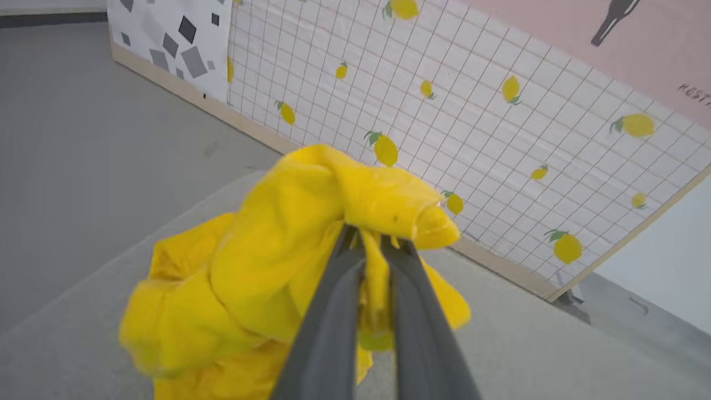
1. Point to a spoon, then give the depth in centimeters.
I don't see any spoon in this image.
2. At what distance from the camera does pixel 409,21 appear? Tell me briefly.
Around 65.2 centimeters.
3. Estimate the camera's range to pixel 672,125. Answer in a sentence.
The camera is 56.3 centimeters from pixel 672,125.
